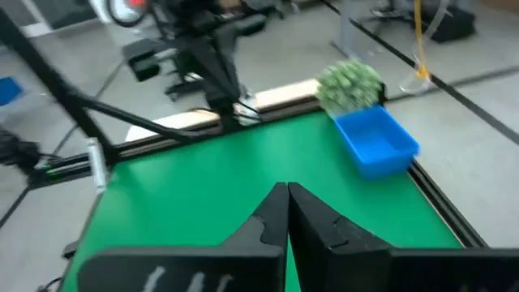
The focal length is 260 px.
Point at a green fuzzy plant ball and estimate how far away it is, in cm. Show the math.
Pixel: (349, 85)
Edges: (315, 97), (379, 75)
Apparent size = √((379 - 315)² + (97 - 75)²) = 68 px
True size ≈ 15.7 cm
Distance from the camera = focal length · true size / apparent size = 260 · 15.7 / 68 = 60.0 cm
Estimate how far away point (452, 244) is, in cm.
41.4
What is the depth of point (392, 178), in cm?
53.1
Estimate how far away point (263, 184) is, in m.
0.593
